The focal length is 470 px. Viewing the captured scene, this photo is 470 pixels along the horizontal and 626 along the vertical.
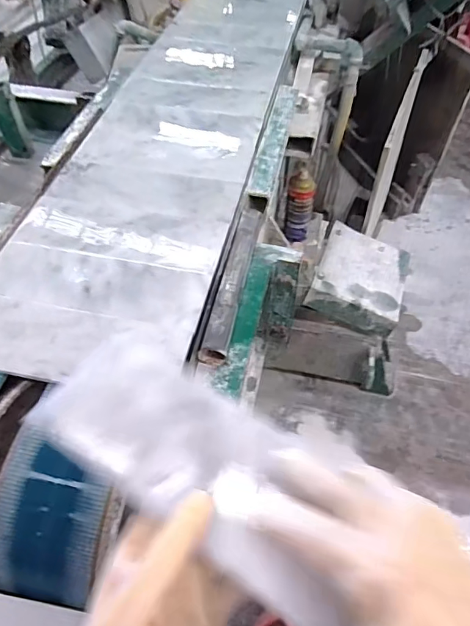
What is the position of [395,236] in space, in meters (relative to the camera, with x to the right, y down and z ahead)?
(0.614, -0.292, 1.796)

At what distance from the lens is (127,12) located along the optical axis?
137.1 cm

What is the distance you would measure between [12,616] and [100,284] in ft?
1.28

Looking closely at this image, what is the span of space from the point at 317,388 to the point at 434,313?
529 mm

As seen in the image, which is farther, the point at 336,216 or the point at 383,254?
the point at 336,216

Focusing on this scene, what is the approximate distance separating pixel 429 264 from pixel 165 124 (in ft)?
3.90

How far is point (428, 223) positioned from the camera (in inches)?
72.33

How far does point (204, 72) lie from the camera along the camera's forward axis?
100.7cm

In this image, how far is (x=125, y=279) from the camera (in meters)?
0.64

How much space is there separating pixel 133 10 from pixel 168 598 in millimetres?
1509

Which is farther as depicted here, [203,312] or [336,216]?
[336,216]

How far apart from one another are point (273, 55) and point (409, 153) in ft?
2.90

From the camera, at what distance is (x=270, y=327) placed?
2.694 ft

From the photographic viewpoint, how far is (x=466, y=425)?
1.30m

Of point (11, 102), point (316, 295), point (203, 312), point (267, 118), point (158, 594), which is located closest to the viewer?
point (158, 594)

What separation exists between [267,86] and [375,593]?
0.95 meters

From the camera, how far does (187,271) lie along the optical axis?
2.118ft

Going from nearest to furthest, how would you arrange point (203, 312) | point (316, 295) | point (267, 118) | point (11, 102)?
1. point (203, 312)
2. point (267, 118)
3. point (316, 295)
4. point (11, 102)

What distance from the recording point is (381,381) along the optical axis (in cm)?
131.5

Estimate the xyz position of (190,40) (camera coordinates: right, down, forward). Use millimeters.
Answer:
(-104, -640, 1106)

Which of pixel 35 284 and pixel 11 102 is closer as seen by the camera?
pixel 35 284

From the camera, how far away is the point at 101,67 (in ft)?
3.98

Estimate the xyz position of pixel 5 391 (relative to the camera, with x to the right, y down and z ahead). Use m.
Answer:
(-0.266, 0.091, 0.545)
